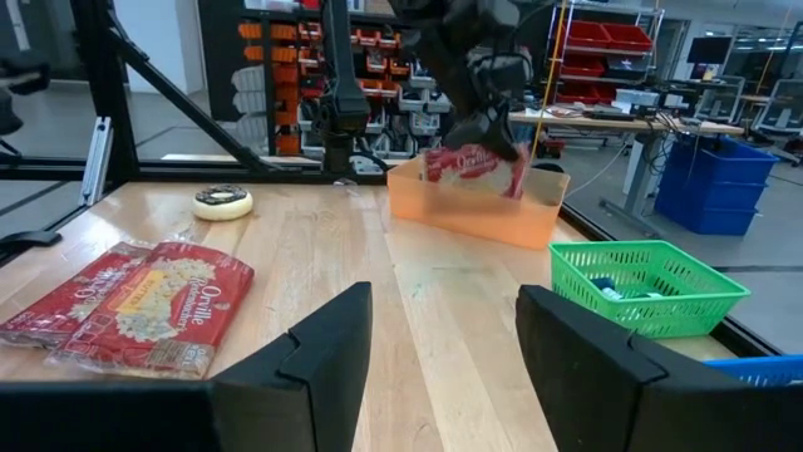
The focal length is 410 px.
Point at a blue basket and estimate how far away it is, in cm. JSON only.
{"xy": [729, 162], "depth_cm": 255.5}
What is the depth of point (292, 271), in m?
0.470
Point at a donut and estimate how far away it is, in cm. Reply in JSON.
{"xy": [223, 201], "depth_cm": 59.0}
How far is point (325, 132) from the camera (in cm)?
71.4
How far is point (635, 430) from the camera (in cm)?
5.9
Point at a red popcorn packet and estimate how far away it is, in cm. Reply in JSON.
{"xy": [152, 332], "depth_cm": 33.0}
